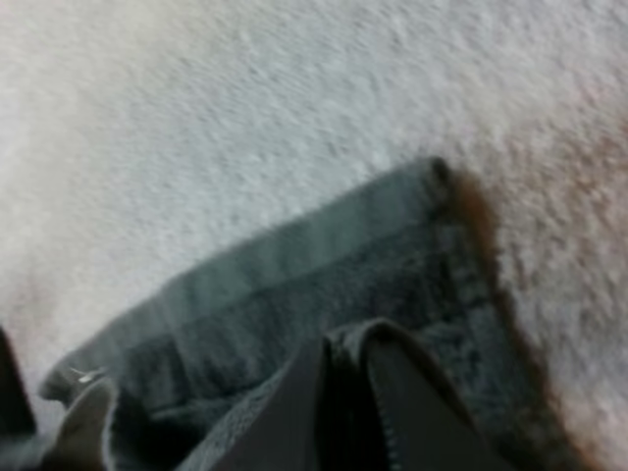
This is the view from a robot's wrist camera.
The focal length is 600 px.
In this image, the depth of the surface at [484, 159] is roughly 15.1 cm.
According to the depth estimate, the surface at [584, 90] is 13.4 cm from the camera.
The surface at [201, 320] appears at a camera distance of 18.1 cm.
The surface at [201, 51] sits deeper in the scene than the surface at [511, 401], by 8.7 cm.
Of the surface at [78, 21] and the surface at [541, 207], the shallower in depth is the surface at [541, 207].
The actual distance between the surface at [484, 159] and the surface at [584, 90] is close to 2.8 cm.
